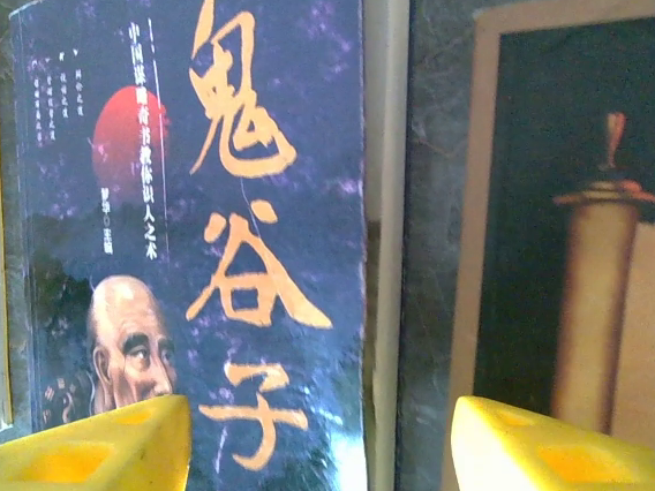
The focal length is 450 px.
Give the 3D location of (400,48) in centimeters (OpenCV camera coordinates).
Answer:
(1.8, -4.8, 11.1)

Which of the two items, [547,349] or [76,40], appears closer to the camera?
[547,349]

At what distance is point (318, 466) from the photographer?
0.115m

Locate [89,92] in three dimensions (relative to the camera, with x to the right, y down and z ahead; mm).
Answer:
(-77, -49, 144)

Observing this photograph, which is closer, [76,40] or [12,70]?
[76,40]

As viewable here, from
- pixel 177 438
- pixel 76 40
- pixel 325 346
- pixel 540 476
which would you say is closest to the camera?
pixel 540 476

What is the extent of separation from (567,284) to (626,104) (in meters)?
0.036

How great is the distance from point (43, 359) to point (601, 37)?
0.200m

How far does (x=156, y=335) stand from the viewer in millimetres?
140

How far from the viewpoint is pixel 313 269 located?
4.19 inches

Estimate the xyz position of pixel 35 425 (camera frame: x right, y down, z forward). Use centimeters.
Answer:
(-11.7, 7.2, 17.7)

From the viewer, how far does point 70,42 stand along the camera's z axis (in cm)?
14.6

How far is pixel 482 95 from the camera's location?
0.318 ft

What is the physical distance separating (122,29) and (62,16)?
1.29 inches

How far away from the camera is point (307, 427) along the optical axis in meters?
0.115

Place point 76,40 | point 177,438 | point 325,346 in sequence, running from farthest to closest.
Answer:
point 76,40, point 325,346, point 177,438

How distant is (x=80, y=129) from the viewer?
14.8 cm

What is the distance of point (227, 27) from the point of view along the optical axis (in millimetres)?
109

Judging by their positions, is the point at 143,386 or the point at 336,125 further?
the point at 143,386

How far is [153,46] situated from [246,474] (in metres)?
0.124

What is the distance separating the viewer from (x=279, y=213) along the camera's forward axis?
0.360ft

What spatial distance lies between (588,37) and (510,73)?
0.015 metres

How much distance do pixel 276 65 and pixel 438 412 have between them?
9.6 cm
